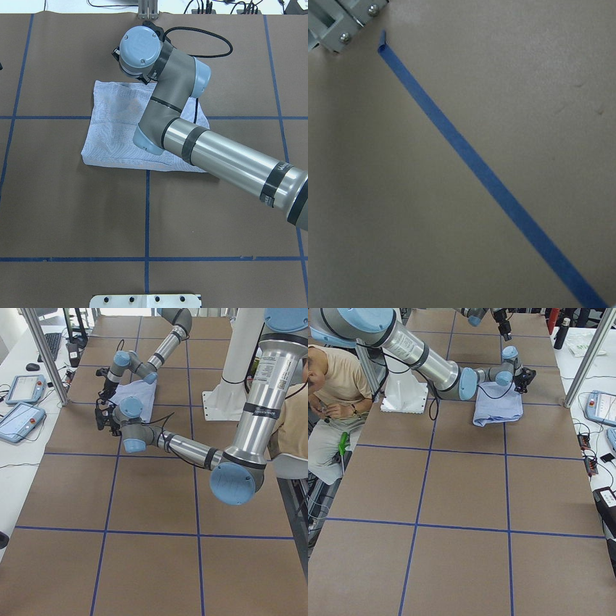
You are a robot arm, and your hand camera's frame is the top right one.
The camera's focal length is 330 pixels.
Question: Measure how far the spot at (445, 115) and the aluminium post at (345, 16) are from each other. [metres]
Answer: 0.119 m

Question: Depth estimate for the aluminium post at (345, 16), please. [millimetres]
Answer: 262 mm

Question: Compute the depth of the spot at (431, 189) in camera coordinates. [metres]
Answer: 0.225 m

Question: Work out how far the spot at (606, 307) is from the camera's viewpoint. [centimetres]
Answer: 17.5 cm

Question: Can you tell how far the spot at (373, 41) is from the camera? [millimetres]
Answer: 279 mm

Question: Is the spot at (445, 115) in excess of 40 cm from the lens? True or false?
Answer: False

